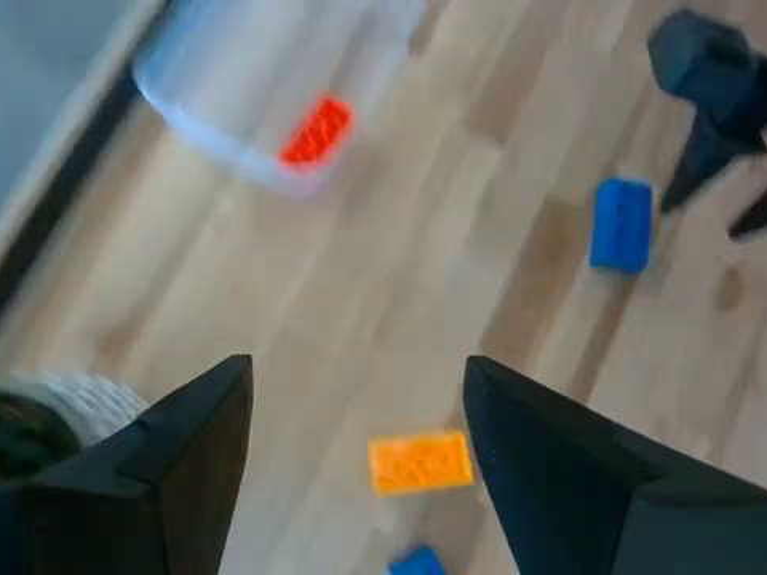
the small blue block at (623, 208) grasp width (centimetres): 3.7
the small blue block at (623, 208) depth (centimetres): 36.8
the orange three-stud block at (417, 462) z-depth (centimetres): 33.7
the small blue block at (623, 208) tip-to-tip length (centimetres): 6.6
Euclidean distance the orange three-stud block at (417, 462) to the small blue block at (623, 208) (centimetres): 23.2
